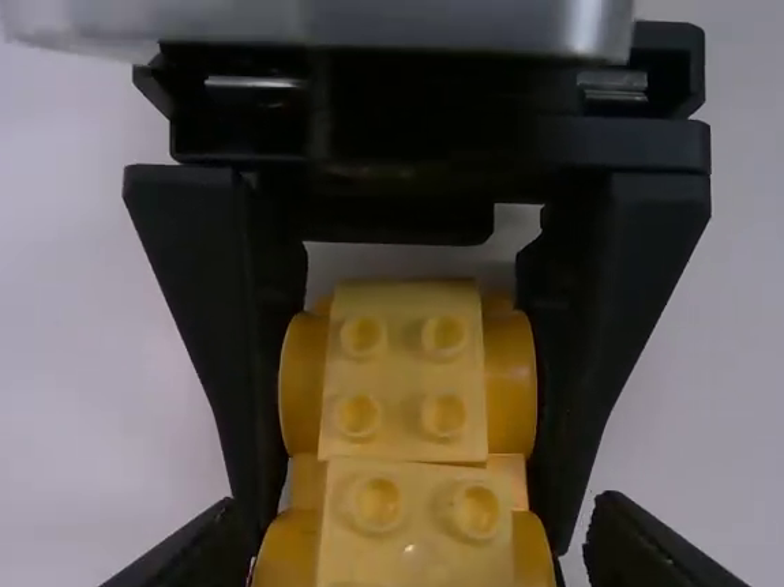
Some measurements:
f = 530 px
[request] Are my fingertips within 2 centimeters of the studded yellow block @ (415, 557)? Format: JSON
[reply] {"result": true}
